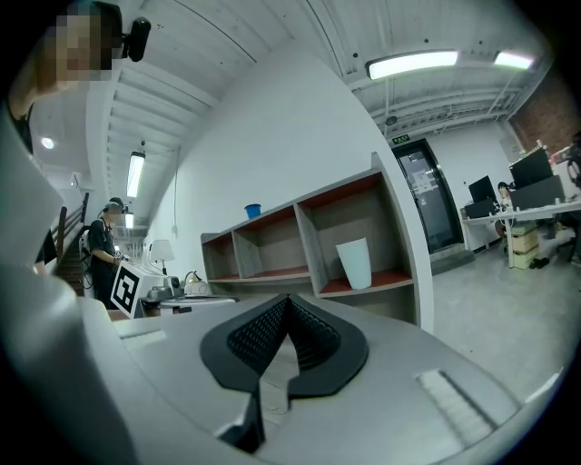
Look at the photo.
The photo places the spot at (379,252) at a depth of 0.395 m.
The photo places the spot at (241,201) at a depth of 0.727 m.
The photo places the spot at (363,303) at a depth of 0.414 m.
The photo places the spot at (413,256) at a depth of 0.250 m.
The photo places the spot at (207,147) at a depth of 1.002 m.
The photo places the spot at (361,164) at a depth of 0.429 m.
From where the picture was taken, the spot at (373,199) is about 0.408 m away.
